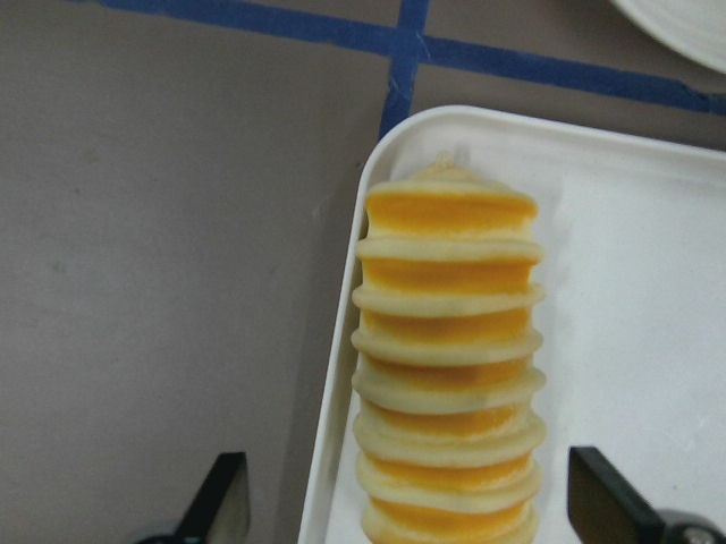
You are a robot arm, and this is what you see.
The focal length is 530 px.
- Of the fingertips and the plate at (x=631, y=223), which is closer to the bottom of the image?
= the fingertips
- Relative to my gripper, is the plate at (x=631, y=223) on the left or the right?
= right
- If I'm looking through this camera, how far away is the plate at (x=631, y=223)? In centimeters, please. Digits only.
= 20.2
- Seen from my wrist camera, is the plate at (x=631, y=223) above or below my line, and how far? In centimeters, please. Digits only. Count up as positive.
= +7.1
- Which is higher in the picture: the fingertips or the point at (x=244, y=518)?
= the fingertips
